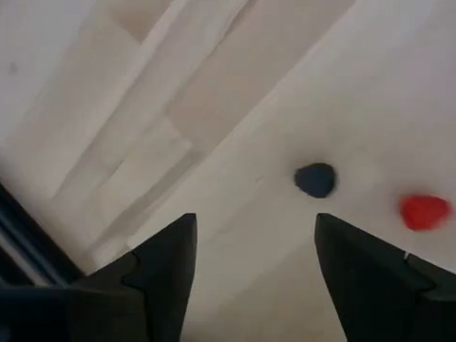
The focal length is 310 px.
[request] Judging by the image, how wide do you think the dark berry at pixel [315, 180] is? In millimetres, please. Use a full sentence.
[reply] For the dark berry at pixel [315, 180], the width is 28 millimetres.
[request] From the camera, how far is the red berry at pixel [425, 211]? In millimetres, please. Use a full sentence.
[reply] Looking through the camera, the red berry at pixel [425, 211] is about 199 millimetres away.
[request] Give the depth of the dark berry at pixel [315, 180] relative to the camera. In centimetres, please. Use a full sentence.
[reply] The dark berry at pixel [315, 180] has a depth from the camera of 21.2 centimetres.
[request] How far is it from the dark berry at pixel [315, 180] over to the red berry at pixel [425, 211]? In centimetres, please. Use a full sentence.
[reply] distance from the dark berry at pixel [315, 180] to the red berry at pixel [425, 211] is roughly 7.2 centimetres
